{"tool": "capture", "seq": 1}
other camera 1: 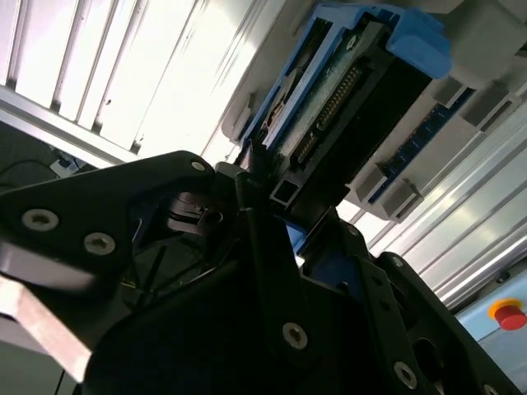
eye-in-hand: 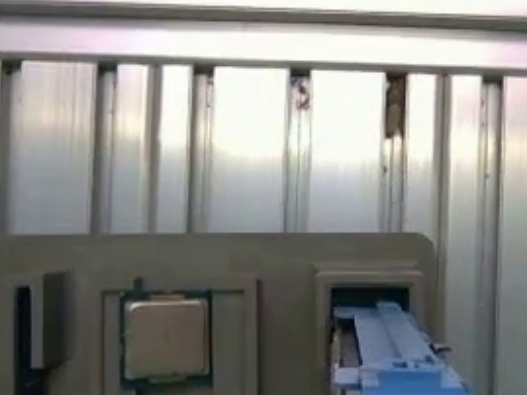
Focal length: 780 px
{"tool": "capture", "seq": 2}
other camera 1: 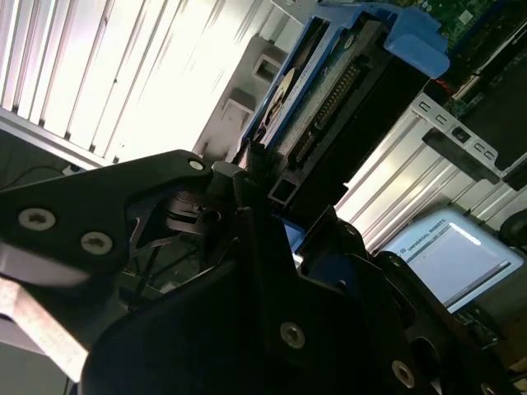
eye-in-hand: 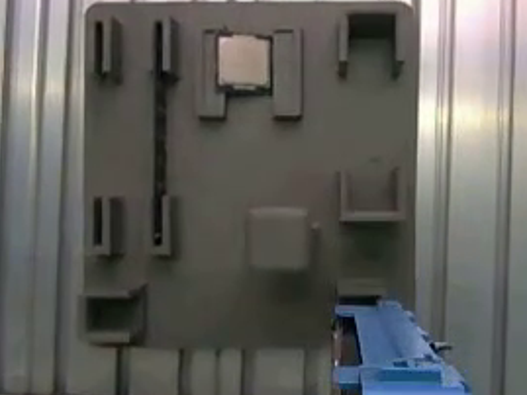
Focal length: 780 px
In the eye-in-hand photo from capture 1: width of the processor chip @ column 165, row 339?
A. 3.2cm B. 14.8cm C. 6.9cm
A.
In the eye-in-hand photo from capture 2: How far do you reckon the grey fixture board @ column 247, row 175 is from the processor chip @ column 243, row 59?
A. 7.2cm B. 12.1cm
A.
